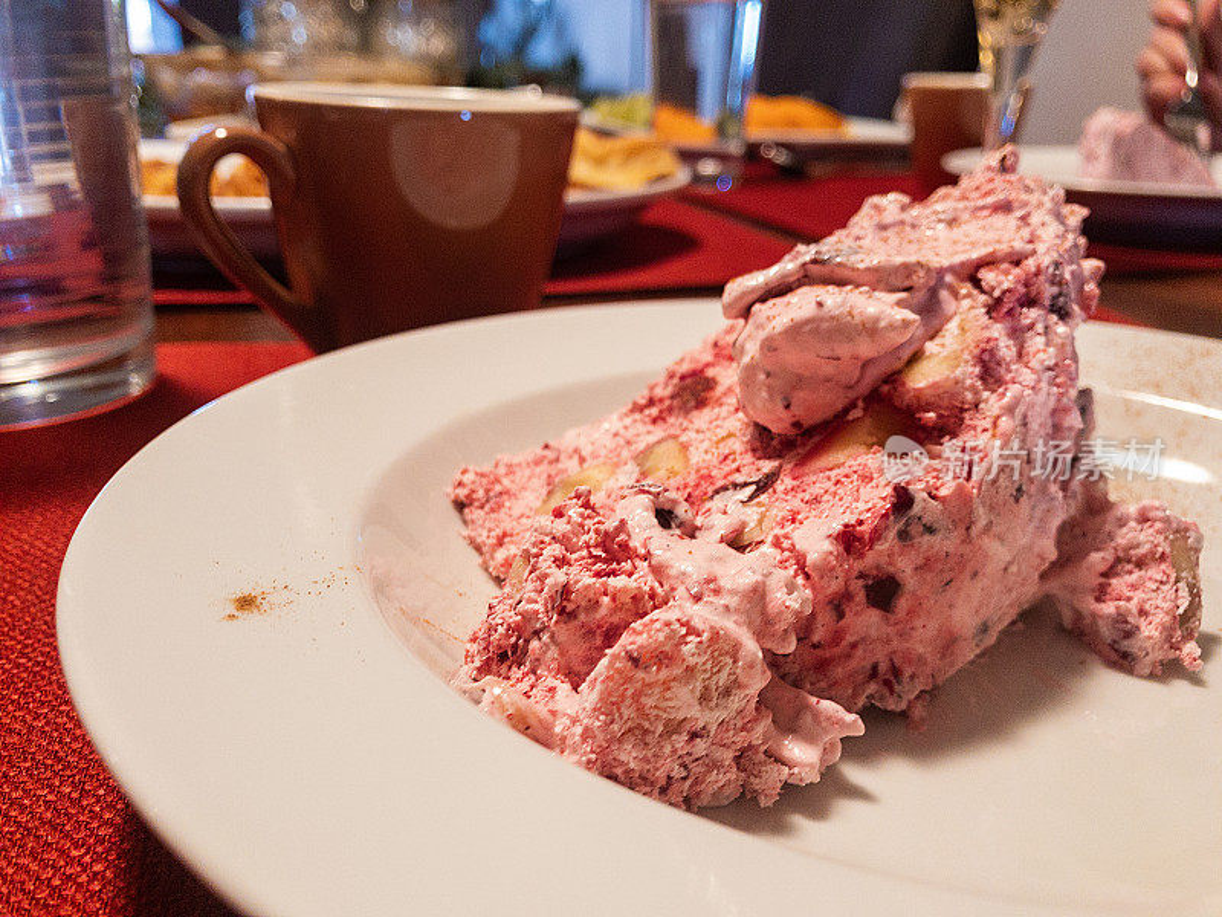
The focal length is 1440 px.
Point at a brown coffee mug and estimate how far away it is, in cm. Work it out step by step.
Pixel: (393, 202)
Edges: (185, 214), (561, 193)
Size in pixels = √((561 − 185)² + (214 − 193)²) = 377 px
Physical size ≈ 11.7 cm
Distance from the camera = focal length × physical size ÷ size in pixels = 1440 × 11.7 ÷ 377 = 44.7 cm
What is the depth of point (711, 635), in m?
0.285
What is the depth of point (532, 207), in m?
0.463
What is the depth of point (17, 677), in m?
0.309
